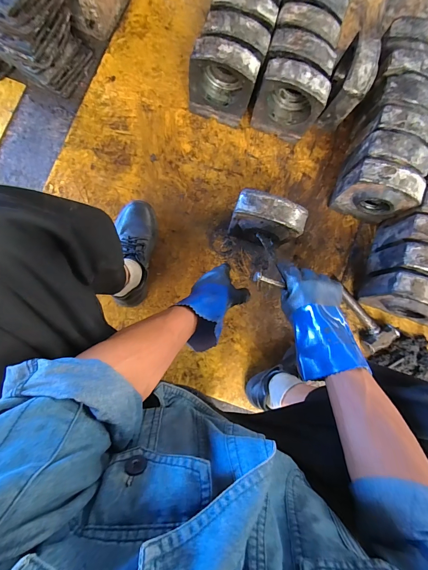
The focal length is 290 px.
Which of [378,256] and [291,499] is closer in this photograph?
[291,499]

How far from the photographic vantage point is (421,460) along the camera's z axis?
338mm

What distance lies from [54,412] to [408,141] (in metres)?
0.875

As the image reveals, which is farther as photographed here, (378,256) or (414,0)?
(414,0)

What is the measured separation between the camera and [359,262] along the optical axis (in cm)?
86.3

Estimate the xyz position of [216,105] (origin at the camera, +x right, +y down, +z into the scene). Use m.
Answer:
(0.007, -0.495, 0.785)

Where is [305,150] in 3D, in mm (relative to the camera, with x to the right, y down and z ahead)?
(279, -409, 867)

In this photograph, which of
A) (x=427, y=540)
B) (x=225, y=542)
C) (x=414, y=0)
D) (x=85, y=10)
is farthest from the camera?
(x=414, y=0)

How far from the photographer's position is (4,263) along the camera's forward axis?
0.897 feet

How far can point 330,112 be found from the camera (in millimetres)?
795

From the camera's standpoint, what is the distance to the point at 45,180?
76.8cm

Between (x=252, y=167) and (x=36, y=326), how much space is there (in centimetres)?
72.9

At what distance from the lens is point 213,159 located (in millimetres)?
825

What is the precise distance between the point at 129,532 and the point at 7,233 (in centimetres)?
27.6

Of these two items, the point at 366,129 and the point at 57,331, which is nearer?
the point at 57,331

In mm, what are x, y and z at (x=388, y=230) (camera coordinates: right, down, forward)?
(490, -152, 802)

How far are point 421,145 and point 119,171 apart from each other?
776mm

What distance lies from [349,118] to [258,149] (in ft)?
0.972

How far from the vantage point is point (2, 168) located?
29.79 inches

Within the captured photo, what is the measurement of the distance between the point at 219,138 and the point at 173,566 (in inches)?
35.10

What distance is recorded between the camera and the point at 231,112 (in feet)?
2.584

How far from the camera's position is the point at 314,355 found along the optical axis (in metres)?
0.442

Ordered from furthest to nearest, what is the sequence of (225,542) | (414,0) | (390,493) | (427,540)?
(414,0) → (390,493) → (427,540) → (225,542)
